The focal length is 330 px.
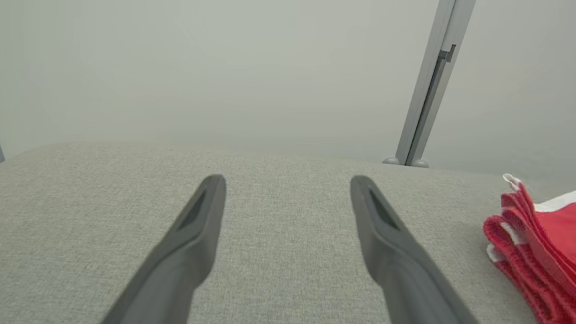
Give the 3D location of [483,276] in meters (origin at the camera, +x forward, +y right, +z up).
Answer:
(0.262, 0.161, -0.094)

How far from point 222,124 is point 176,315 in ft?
2.288

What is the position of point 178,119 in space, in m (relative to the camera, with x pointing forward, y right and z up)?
(0.746, -0.248, 0.095)

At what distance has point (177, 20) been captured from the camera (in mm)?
645

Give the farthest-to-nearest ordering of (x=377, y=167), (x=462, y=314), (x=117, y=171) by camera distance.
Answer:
(x=377, y=167), (x=117, y=171), (x=462, y=314)

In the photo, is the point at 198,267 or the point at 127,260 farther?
the point at 127,260

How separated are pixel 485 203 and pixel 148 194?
372mm

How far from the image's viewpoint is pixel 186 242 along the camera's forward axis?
77mm

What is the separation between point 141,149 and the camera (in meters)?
0.432

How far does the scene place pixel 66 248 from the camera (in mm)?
260

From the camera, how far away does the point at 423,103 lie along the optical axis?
2.316 ft

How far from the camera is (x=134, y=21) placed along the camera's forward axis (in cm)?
65.0

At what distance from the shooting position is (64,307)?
0.214 m

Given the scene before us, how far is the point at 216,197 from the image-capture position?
9.5 centimetres

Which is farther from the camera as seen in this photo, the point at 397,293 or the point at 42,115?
the point at 42,115

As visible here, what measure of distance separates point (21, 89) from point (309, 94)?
647 mm

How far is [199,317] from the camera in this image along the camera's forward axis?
0.216 meters

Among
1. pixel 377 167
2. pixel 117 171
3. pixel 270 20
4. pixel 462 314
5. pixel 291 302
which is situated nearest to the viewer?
pixel 462 314

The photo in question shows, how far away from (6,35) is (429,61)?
879 mm

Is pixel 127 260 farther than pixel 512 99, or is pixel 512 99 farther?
pixel 512 99

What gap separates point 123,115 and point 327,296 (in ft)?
2.230

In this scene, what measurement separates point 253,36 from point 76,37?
1.201 ft

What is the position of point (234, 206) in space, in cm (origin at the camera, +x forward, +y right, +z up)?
(32.4, -5.2, -4.4)
